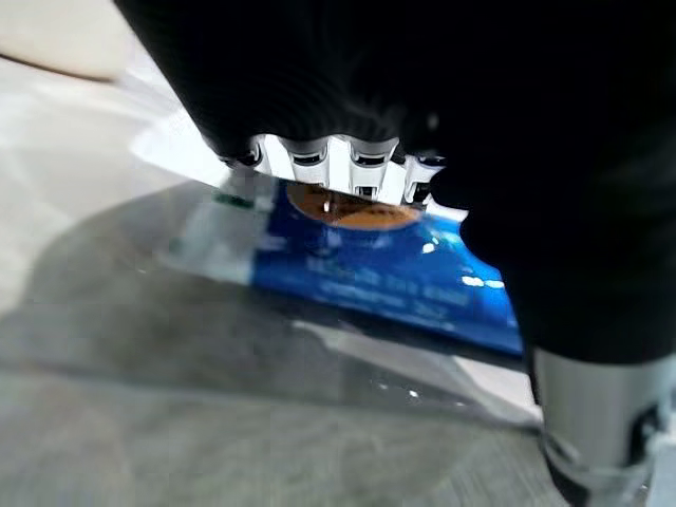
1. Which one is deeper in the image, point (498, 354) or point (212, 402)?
Point (498, 354)
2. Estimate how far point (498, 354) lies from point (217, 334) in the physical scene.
113 millimeters
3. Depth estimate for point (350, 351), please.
124 millimeters
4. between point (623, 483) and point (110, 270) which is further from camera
Point (110, 270)
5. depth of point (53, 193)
131 millimeters
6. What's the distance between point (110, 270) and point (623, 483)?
162 millimeters
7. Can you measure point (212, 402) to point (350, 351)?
50 millimeters
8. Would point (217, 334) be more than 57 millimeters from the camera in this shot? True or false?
True
